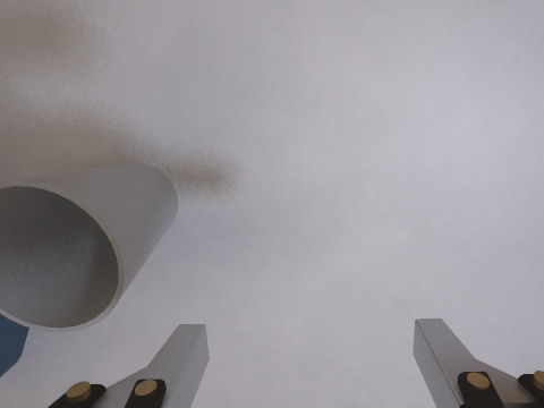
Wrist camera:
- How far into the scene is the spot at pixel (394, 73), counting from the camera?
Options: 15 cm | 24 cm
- 24 cm
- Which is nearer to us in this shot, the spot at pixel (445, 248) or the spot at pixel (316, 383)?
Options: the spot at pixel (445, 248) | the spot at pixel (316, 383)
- the spot at pixel (445, 248)
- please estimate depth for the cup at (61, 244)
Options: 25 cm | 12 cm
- 25 cm
